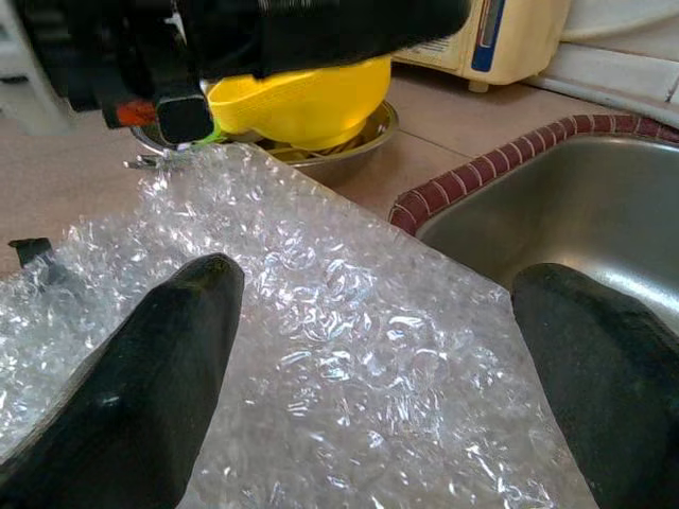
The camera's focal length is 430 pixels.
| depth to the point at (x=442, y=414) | 9.8cm |
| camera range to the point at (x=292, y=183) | 15.2cm |
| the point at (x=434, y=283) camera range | 11.9cm |
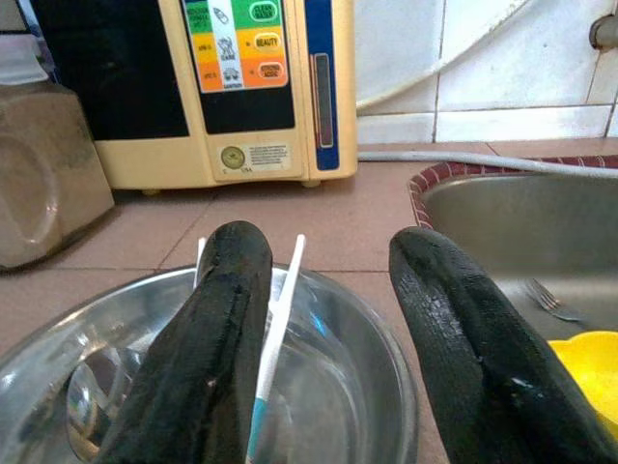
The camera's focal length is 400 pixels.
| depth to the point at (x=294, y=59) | 27.4cm |
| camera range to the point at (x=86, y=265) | 26.4cm |
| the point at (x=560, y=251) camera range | 41.0cm |
